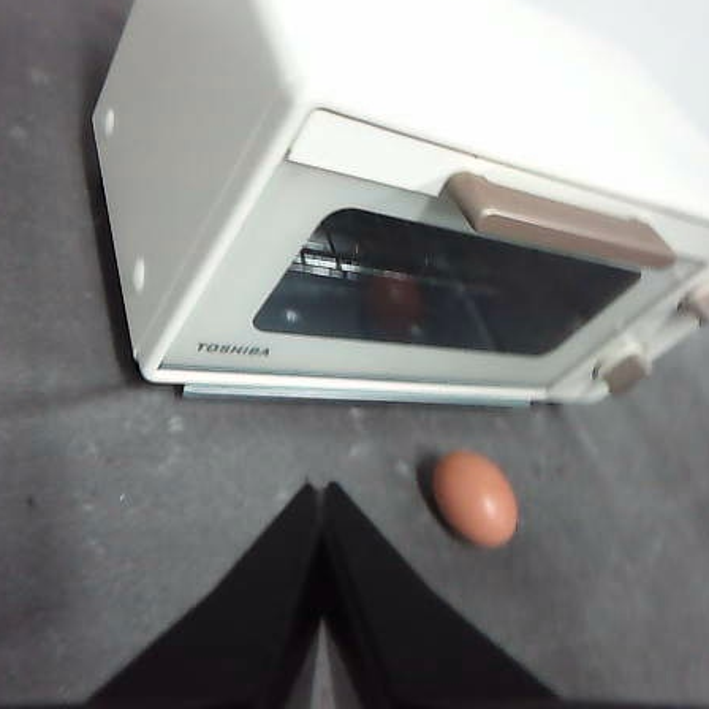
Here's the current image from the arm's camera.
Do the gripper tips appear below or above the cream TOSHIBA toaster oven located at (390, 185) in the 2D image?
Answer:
below
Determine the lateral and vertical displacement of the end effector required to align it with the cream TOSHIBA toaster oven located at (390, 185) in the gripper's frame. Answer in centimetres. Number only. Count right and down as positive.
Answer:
+2.7, -2.4
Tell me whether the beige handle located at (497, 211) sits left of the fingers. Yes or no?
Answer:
no
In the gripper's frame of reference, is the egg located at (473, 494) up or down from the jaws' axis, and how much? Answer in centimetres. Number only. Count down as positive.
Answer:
+16.6
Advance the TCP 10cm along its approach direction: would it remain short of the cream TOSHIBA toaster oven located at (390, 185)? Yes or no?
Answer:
yes
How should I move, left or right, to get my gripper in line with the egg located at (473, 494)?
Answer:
right
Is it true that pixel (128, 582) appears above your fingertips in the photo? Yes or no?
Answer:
no
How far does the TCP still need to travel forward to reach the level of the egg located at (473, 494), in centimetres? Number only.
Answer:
25.4
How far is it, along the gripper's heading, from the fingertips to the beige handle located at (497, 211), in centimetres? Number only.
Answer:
18.2
